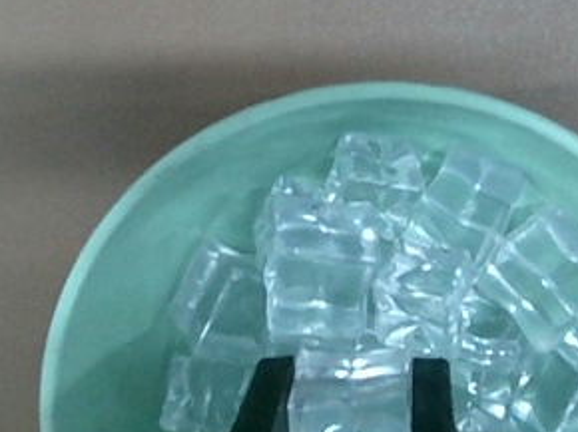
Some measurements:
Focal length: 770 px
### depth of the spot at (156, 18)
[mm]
196 mm

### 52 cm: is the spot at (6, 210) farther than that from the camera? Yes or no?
no

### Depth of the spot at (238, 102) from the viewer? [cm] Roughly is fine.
20 cm

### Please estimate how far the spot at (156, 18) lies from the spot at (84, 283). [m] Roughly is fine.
0.07 m

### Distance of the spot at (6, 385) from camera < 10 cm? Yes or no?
no

